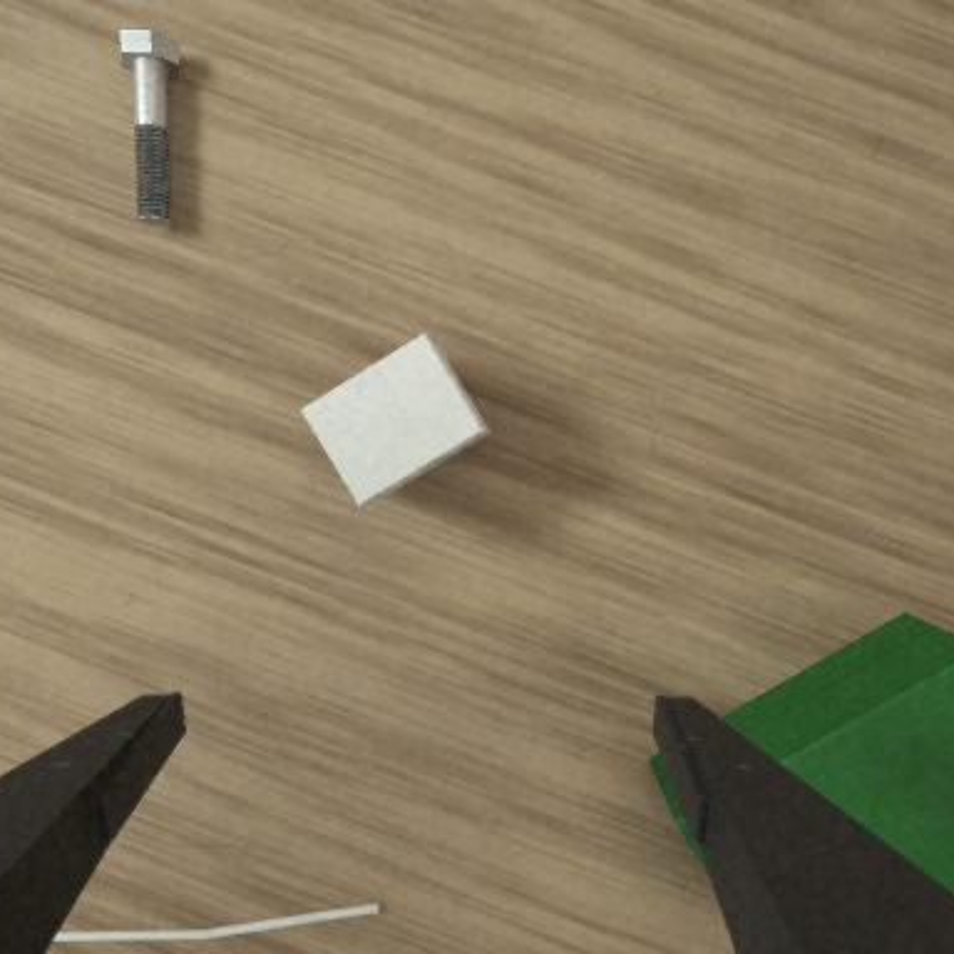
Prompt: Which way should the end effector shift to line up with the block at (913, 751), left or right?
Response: Right, no doubt.

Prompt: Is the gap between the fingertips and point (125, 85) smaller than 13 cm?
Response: No

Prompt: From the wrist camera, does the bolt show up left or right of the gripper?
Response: The answer is left.

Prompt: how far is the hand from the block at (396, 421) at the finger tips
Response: That's about 7.6 cm.

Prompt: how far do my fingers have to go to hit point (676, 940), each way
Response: The move is 7.6 cm right, 13.4 cm down and 6.8 cm forward.

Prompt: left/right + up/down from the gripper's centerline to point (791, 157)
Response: 10.7 cm right and 11.4 cm up to line up with point (791, 157).

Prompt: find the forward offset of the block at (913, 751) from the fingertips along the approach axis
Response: Close to 4.6 cm.

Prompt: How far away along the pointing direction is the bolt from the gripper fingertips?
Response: I'd say 11.9 cm.

